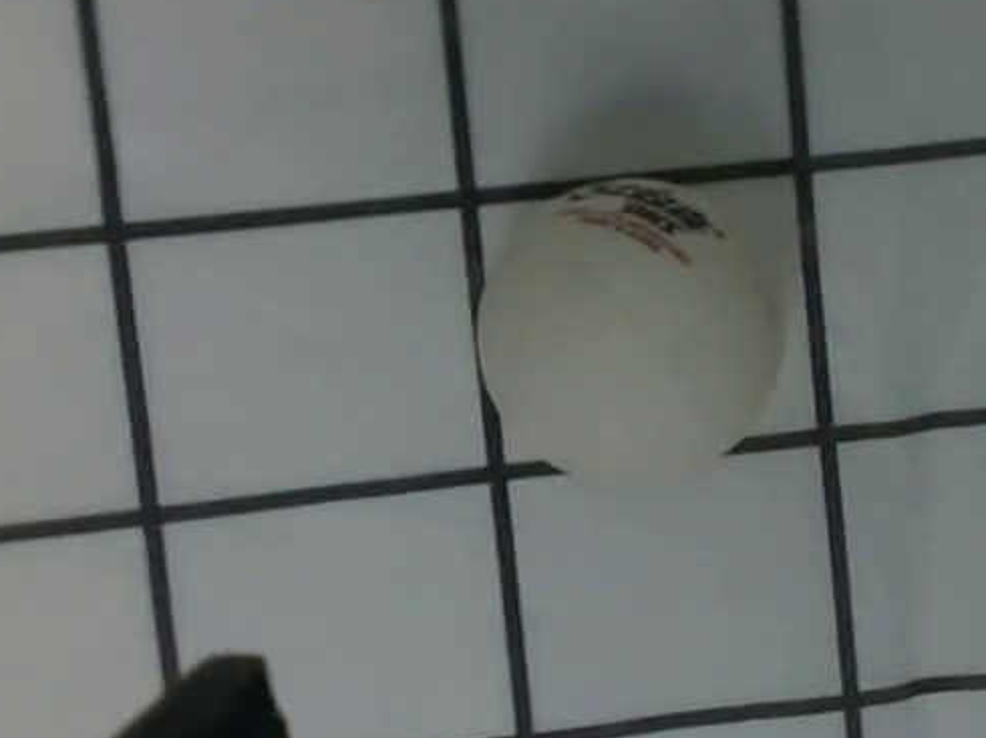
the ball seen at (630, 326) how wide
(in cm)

4 centimetres

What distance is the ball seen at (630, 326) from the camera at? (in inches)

9 inches

